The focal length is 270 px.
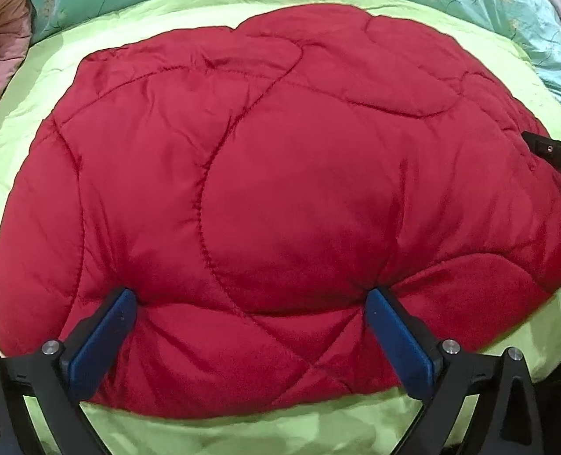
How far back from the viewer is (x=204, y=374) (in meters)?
0.093

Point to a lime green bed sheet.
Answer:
(221,450)

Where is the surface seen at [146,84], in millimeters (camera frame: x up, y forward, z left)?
(78, 120, 72)

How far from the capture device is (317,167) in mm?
96

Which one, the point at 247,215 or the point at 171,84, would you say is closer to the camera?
the point at 247,215

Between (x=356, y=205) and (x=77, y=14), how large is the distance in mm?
651

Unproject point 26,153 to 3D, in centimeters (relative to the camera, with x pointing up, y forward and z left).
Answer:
(8.5, 21.0, 30.3)

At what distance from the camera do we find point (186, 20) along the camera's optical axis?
1.118 ft

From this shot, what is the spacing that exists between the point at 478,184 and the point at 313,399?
11.9cm

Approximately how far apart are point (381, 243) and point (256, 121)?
68mm

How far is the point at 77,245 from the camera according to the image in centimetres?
9.6

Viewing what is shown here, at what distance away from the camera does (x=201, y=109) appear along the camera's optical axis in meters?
0.106

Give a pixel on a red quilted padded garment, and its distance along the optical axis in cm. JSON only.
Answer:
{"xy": [265, 195], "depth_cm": 9.6}

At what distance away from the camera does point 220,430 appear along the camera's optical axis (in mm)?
125

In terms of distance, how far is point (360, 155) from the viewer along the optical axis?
3.83 inches

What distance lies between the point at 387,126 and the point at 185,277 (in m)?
0.101

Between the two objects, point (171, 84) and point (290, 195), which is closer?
point (290, 195)

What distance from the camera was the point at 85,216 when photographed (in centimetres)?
9.7
